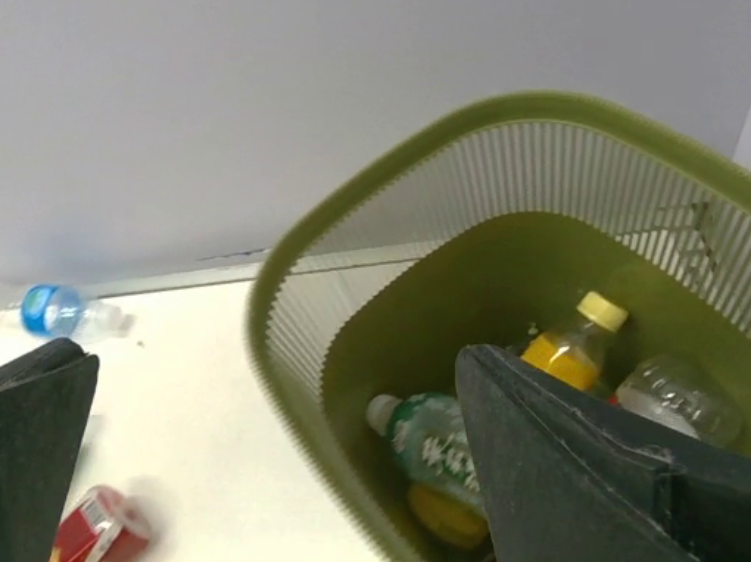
How should the gripper move laterally to back off from the white cap near [382, 402]: to the right or to the left? -> left
Does a move to the right take the gripper away from the yellow cap near [594, 306]? True or false? -> False.
Answer up or down. In the frame, which way is the white cap near [382, 402] from the yellow cap near [594, 306]? -> down
